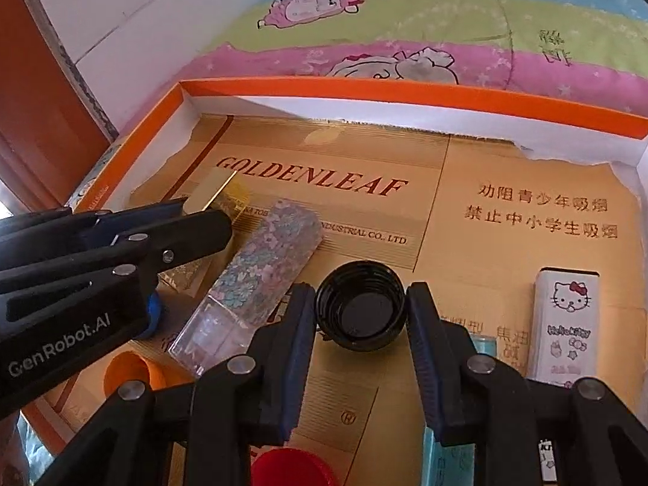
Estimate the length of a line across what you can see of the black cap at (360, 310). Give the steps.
Real size ≈ 3.0 cm
Edge pixels: (358, 260), (363, 351)
Size in pixels = √((363 - 358)² + (351 - 260)²) = 91 px
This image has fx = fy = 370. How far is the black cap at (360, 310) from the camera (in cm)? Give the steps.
Depth = focal length · real size / size in pixels = 370 · 3.0 / 91 = 12.2 cm
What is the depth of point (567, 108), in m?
0.157
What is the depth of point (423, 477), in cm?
9.3
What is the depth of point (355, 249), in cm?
15.9
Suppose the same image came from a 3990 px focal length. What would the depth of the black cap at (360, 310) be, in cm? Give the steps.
Depth = focal length · real size / size in pixels = 3990 · 3.0 / 91 = 131.5 cm
